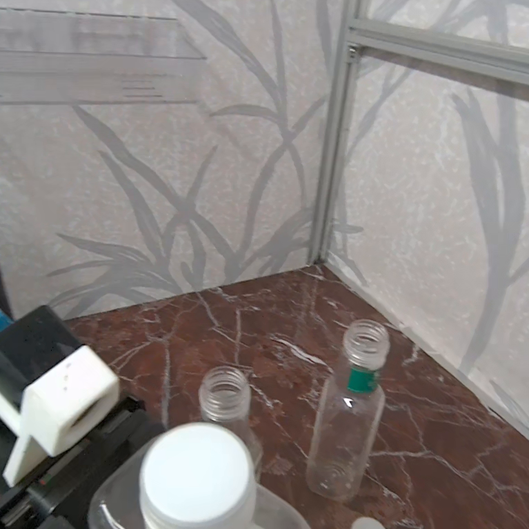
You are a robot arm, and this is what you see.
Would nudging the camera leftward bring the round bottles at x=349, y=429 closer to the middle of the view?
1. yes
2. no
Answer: 2. no
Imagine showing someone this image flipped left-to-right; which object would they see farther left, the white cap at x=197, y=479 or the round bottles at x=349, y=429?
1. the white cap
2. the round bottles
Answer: 2. the round bottles
